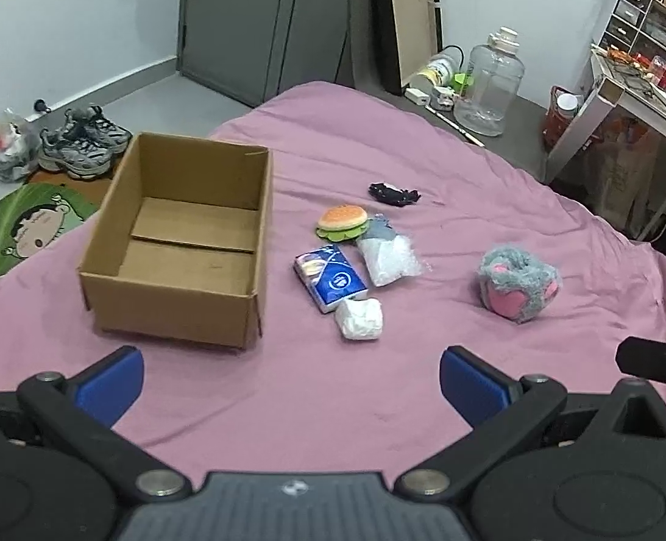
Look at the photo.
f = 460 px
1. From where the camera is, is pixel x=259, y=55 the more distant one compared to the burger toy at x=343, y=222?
Yep
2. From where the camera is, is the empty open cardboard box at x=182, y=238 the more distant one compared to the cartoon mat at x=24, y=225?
Nope
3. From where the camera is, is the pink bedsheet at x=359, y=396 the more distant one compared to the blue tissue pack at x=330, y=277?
Nope
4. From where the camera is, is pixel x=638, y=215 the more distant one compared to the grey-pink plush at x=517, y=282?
Yep
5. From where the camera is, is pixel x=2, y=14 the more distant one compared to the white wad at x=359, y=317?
Yep
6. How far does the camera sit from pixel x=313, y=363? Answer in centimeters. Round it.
42
